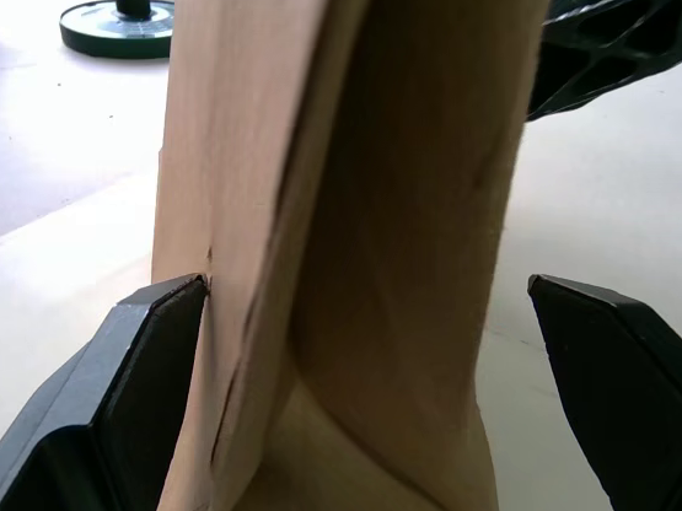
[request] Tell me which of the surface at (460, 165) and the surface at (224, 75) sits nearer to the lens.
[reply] From the camera's viewpoint, the closer of the surface at (460, 165) and the surface at (224, 75) is the surface at (460, 165).
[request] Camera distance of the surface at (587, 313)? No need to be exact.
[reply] The camera sees the surface at (587, 313) at a depth of 8 centimeters.
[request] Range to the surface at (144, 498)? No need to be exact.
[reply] From where the picture was taken, the surface at (144, 498) is about 7 centimeters away.
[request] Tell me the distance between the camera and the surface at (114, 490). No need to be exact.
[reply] The range from the camera to the surface at (114, 490) is 6 centimeters.
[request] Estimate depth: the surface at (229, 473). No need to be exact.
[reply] The camera's distance to the surface at (229, 473) comes out to 9 centimeters.
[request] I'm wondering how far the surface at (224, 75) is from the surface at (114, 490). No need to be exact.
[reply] The surface at (114, 490) and the surface at (224, 75) sit about 8 centimeters from each other.
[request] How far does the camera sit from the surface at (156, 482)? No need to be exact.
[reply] Looking through the camera, the surface at (156, 482) is about 7 centimeters away.
